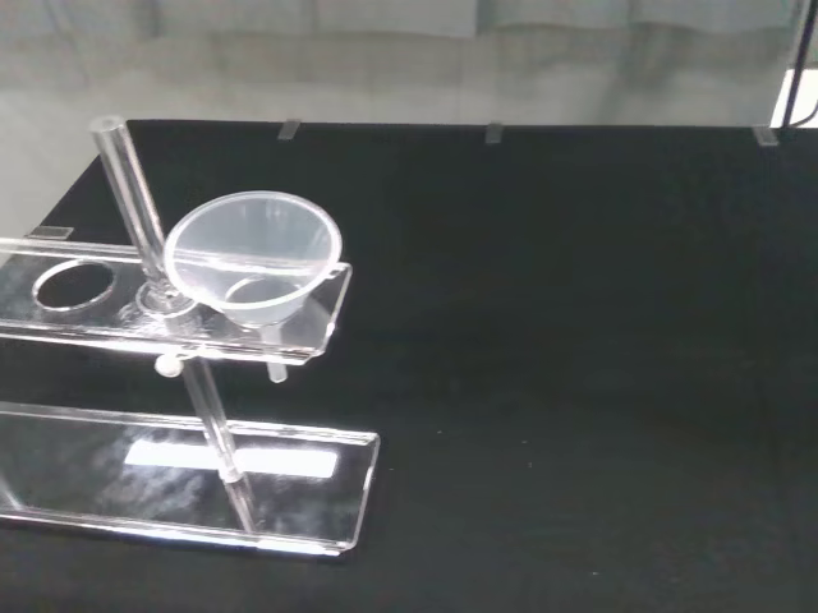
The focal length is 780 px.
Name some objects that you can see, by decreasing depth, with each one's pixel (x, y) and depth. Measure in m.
clear plastic funnel: [254, 258]; 0.438 m
clear acrylic funnel stand: [258, 277]; 0.430 m

